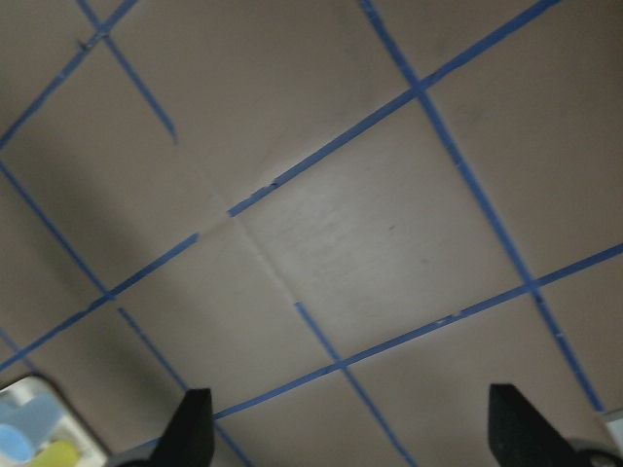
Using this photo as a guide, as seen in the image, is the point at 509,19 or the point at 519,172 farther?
the point at 519,172

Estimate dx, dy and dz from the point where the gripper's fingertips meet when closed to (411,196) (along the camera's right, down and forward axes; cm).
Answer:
(9.0, -9.7, 31.2)

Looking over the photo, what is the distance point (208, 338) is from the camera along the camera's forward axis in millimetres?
618

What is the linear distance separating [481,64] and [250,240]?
30.8 cm

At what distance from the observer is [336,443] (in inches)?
25.14

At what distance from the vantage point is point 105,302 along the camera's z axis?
0.638 meters

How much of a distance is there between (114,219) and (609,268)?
1.860ft

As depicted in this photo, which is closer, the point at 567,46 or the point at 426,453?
the point at 567,46

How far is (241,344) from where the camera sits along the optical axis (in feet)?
1.995

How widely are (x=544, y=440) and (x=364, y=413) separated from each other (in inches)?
20.86

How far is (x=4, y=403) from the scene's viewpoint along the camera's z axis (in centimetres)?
77.7

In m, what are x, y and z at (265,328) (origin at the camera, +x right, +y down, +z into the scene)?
(-0.063, 0.123, 0.588)

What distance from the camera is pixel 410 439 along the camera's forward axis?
1.981ft

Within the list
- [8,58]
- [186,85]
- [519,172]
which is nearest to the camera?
[519,172]

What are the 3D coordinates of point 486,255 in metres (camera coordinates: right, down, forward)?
(0.182, 0.023, 0.479)

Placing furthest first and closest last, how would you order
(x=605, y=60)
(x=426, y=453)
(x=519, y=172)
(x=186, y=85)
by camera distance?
(x=426, y=453) → (x=186, y=85) → (x=519, y=172) → (x=605, y=60)

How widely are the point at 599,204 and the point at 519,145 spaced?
3.81 inches

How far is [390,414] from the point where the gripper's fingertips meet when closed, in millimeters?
480

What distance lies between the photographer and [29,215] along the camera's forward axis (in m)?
0.607

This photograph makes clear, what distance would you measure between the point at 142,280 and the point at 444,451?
1.512 feet

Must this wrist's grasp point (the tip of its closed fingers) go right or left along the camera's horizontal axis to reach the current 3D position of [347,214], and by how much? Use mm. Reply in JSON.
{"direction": "right", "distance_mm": 25}

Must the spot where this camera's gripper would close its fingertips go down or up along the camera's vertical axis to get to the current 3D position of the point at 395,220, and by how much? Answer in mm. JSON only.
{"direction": "up", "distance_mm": 72}

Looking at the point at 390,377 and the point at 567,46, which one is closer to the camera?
the point at 567,46

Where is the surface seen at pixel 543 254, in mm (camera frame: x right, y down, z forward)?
(236, 21, 464)

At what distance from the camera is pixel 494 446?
14.1 centimetres

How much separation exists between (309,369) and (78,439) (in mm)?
471

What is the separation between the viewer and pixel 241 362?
0.620m
